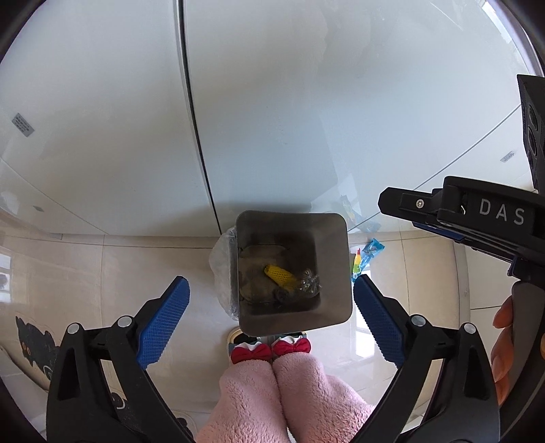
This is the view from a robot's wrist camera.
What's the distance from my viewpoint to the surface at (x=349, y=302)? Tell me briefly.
The distance from the camera to the surface at (x=349, y=302) is 32.4 cm.
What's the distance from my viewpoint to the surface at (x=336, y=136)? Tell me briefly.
The distance from the camera to the surface at (x=336, y=136) is 20.1 cm.
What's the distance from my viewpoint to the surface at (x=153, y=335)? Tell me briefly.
The distance from the camera to the surface at (x=153, y=335) is 6.6 cm.
